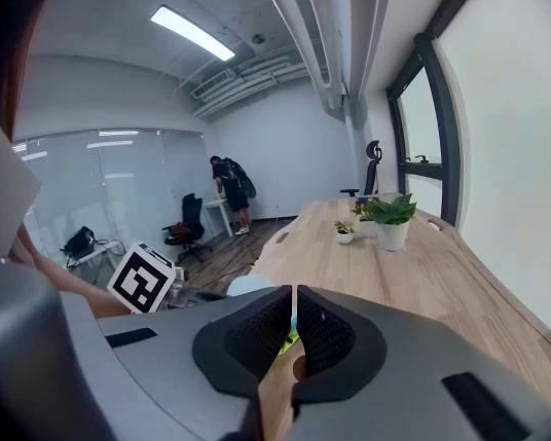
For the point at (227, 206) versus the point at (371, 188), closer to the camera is the point at (371, 188).
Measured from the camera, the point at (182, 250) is 2.73 meters away.
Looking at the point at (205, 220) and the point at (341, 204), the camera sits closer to the point at (341, 204).
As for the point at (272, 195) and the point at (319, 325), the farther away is the point at (272, 195).
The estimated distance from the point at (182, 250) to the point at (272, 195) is 2.09 meters.
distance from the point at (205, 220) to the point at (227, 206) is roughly 0.58 meters
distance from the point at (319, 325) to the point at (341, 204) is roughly 1.09 meters
